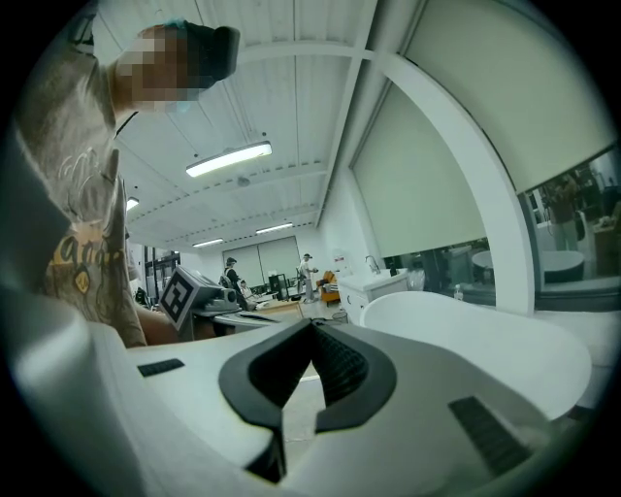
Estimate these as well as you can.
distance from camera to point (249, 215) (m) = 3.82
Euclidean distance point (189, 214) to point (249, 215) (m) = 1.54
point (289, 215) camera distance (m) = 4.05
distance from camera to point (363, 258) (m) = 2.21
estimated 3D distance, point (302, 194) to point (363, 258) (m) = 2.18
